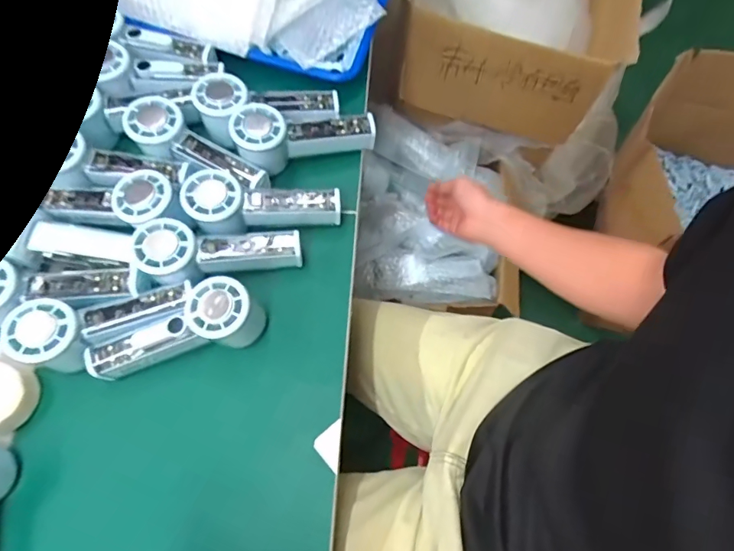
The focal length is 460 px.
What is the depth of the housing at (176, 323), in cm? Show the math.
Edge pixels: (83, 357), (265, 312)
Actual span ≈ 17.8 cm
Span in the image = √((265 - 83)² + (357 - 312)²) = 187 px
Distance = focal length × actual span / span in the image = 460 × 17.8 / 187 = 43.8 cm
